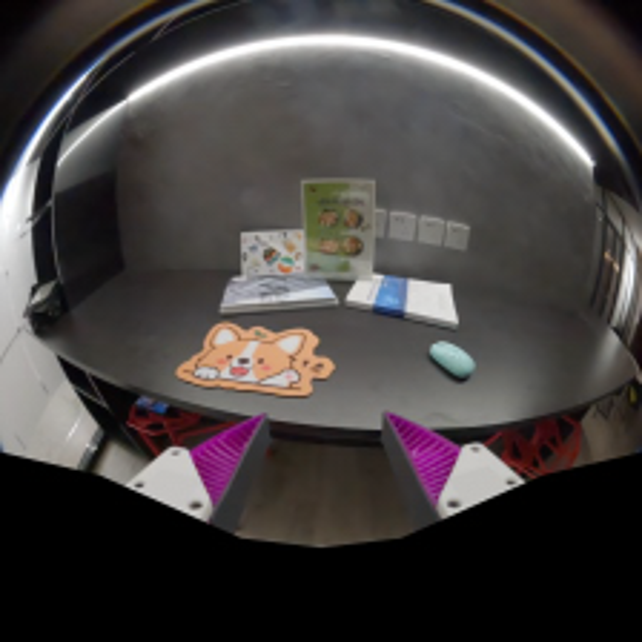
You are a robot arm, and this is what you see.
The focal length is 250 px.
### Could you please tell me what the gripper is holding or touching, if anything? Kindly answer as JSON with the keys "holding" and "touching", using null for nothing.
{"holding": null, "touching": null}

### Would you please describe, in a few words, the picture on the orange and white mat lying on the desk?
A cartoon corgi dog

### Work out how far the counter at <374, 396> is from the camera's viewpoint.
387 mm

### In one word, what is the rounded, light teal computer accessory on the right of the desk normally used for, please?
Pointing

